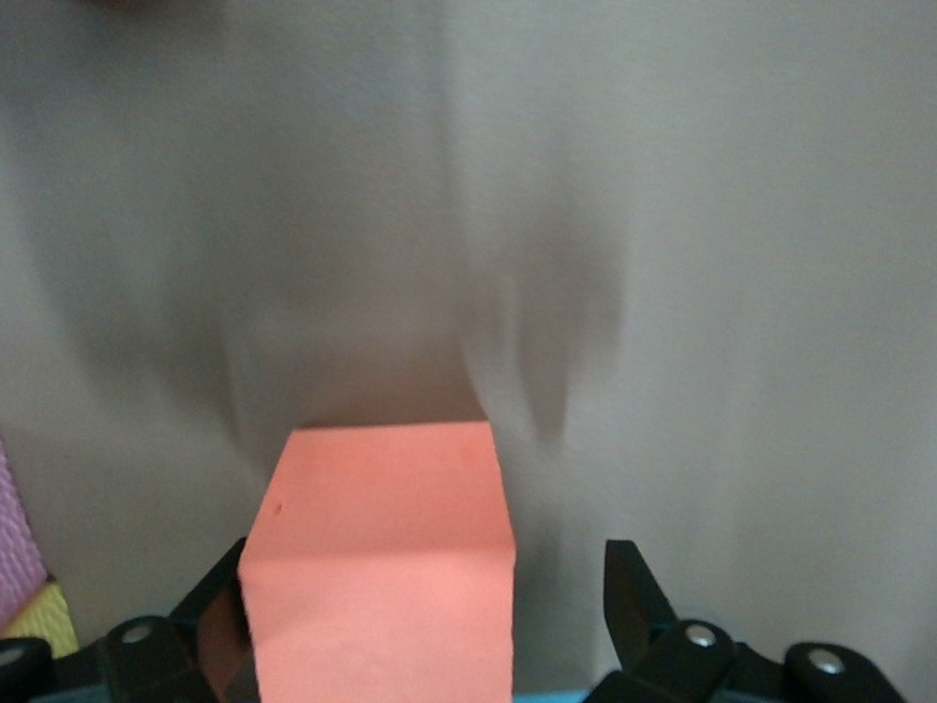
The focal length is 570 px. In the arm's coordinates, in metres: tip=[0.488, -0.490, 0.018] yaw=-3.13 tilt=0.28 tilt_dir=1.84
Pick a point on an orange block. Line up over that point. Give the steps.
Orange block: at (378, 557)
Where the gripper would land: (437, 572)
Gap right in the picture ≈ -0.013 m
Gap up in the picture ≈ 0.033 m
Picture right, in the arm's axes = (cos(yaw), sin(yaw)) = (cos(-3.13), sin(-3.13)) = (-1.000, -0.012)
Picture up, in the arm's axes = (-sin(yaw), cos(yaw)) = (0.012, -1.000)
Move = gap right × picture right + gap up × picture up = -0.013 × (-1.000, -0.012) + 0.033 × (0.012, -1.000) = (0.013, -0.033) m
New position = tip + move = (0.488, -0.490) + (0.013, -0.033) = (0.501, -0.523) m
Length of the move = √(0.013² + (-0.033)²) = 0.035 m
Lined up before the move (within 0.02 m)? 0.035 ≥ 0.02, so no
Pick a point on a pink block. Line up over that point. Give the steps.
Pink block: at (31, 579)
Where the gripper would land: (437, 572)
Gap right in the picture ≈ -0.131 m
Gap up in the picture ≈ -0.012 m
Picture right, in the arm's axes = (cos(yaw), sin(yaw)) = (cos(-3.13), sin(-3.13)) = (-1.000, -0.012)
Picture up, in the arm's axes = (-sin(yaw), cos(yaw)) = (0.012, -1.000)
Move = gap right × picture right + gap up × picture up = -0.131 × (-1.000, -0.012) + (-0.012) × (0.012, -1.000) = (0.131, 0.014) m
New position = tip + move = (0.488, -0.490) + (0.131, 0.014) = (0.619, -0.476) m
Length of the move = √(0.131² + 0.014²) = 0.132 m
Lined up before the move (within 0.02 m)? 0.132 ≥ 0.02, so no
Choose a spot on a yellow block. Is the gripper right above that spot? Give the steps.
Yellow block: at (44, 618)
Where the gripper would land: (437, 572)
Gap right in the picture ≈ -0.129 m
Gap up in the picture ≈ -0.027 m
Picture right, in the arm's axes = (cos(yaw), sin(yaw)) = (cos(-3.13), sin(-3.13)) = (-1.000, -0.012)
Picture up, in the arm's axes = (-sin(yaw), cos(yaw)) = (0.012, -1.000)
Move = gap right × picture right + gap up × picture up = -0.129 × (-1.000, -0.012) + (-0.027) × (0.012, -1.000) = (0.129, 0.029) m
New position = tip + move = (0.488, -0.490) + (0.129, 0.029) = (0.617, -0.461) m
Length of the move = √(0.129² + 0.029²) = 0.132 m
Lined up (within 0.02 m)? 0.132 ≥ 0.02, so no
